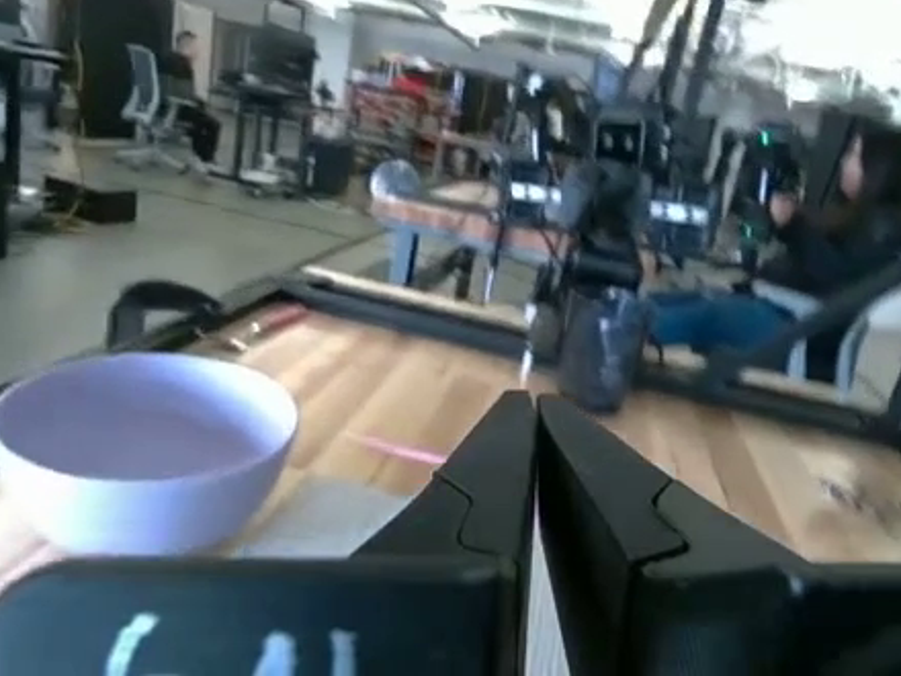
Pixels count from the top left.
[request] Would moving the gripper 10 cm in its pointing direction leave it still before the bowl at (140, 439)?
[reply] yes
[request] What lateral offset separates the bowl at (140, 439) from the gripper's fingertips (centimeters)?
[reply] left by 23.3 cm
